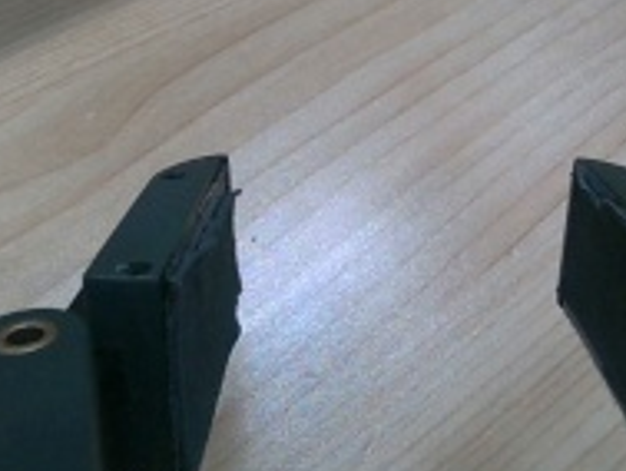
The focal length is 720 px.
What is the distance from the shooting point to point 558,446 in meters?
0.131

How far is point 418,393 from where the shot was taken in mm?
133

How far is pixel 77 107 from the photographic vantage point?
155 millimetres

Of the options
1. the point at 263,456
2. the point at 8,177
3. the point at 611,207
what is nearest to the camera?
the point at 611,207

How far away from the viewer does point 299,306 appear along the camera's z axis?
0.139 metres

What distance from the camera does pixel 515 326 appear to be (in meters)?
0.141

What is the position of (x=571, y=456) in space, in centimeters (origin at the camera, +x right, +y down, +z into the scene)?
(4.8, 4.1, 13.0)

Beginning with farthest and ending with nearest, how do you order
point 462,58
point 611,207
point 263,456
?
point 462,58, point 263,456, point 611,207

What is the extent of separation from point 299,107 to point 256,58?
17mm

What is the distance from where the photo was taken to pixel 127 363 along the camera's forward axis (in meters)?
0.080

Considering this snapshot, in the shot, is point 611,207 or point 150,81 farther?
point 150,81

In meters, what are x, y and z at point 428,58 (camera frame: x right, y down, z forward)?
(0.028, -0.042, 0.169)

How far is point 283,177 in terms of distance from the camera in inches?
5.97

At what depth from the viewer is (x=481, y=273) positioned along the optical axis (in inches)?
5.72

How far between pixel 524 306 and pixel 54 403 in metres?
0.101

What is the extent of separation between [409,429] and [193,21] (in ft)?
0.339

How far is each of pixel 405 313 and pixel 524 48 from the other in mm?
77

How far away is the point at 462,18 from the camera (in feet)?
0.577

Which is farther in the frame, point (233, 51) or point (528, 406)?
point (233, 51)

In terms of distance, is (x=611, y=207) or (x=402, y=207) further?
(x=402, y=207)

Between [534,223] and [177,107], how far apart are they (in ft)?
0.265

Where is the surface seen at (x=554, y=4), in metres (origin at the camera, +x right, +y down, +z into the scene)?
(0.062, -0.059, 0.181)

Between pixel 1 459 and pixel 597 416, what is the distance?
10.9cm
